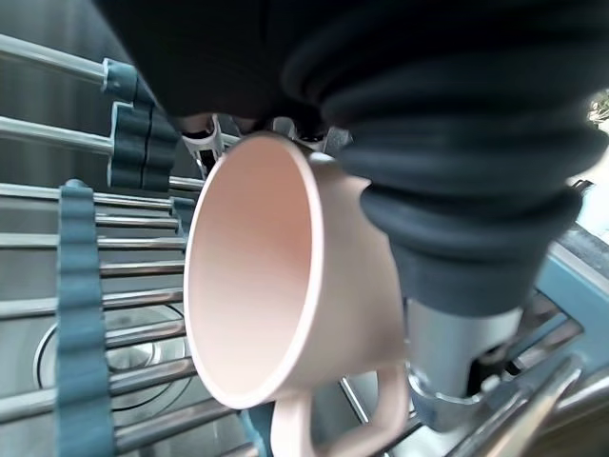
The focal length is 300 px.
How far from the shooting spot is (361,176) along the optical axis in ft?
0.190

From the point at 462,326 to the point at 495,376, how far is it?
0.020 meters

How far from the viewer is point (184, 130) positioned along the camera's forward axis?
0.385 feet

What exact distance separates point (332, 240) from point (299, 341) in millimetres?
23

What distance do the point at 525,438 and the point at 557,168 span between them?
9.6 centimetres

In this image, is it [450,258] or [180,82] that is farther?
[180,82]

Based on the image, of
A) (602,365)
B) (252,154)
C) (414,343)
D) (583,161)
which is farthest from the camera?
(602,365)

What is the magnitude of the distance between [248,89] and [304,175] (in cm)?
3.6

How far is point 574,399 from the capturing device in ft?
0.416

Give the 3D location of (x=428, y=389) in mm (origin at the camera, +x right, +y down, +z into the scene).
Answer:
(29, 34, 70)

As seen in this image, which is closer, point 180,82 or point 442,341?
point 442,341

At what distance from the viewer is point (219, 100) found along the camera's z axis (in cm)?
9.1

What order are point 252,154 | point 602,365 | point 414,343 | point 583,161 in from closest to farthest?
point 583,161, point 414,343, point 252,154, point 602,365

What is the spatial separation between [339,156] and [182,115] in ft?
0.231

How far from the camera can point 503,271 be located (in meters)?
0.046

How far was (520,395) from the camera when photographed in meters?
0.127

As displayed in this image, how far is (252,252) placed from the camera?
13.5cm

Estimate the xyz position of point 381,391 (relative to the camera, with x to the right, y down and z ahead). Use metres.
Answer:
(0.027, 0.054, 0.110)

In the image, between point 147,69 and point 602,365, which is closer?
point 147,69

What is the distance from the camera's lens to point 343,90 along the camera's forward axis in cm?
5.7

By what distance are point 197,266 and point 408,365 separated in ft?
0.294

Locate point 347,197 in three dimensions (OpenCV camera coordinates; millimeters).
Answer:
(9, -12, 69)

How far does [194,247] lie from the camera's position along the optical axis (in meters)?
0.122
